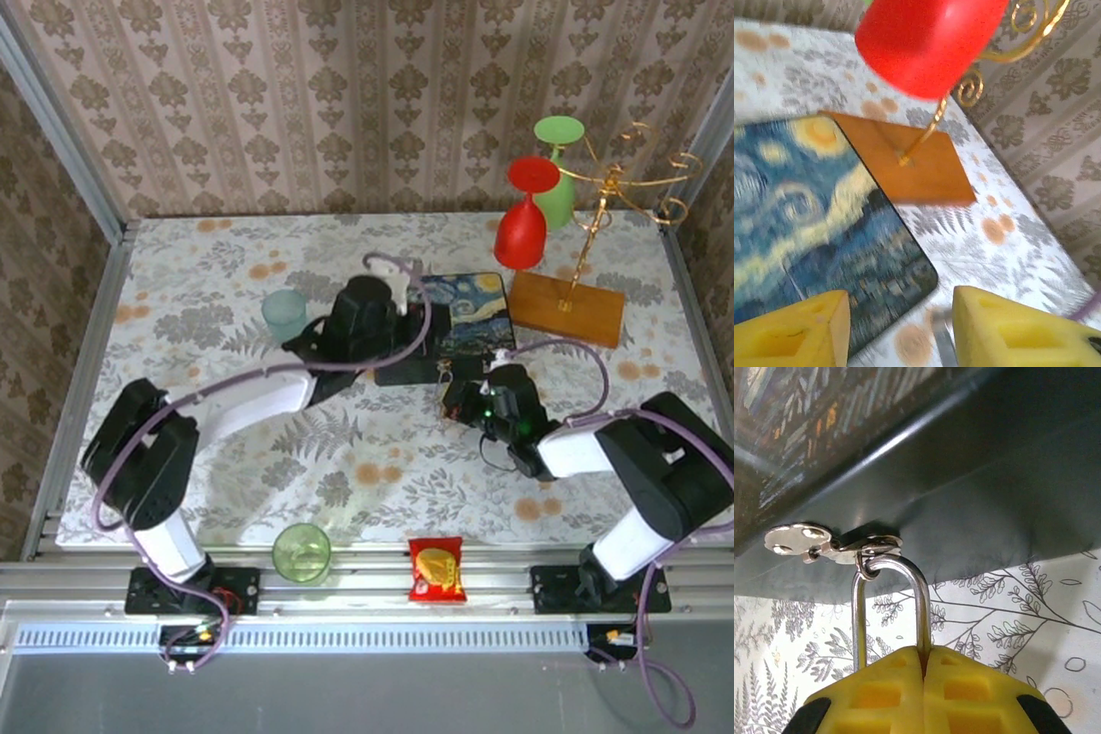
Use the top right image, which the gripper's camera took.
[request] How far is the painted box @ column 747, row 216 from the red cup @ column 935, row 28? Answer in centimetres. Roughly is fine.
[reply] 16
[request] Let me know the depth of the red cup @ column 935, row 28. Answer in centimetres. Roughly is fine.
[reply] 19
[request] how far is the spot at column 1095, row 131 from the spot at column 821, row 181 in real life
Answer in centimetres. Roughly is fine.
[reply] 47
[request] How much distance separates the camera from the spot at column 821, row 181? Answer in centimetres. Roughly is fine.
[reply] 25
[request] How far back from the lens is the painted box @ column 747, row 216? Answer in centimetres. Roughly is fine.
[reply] 20
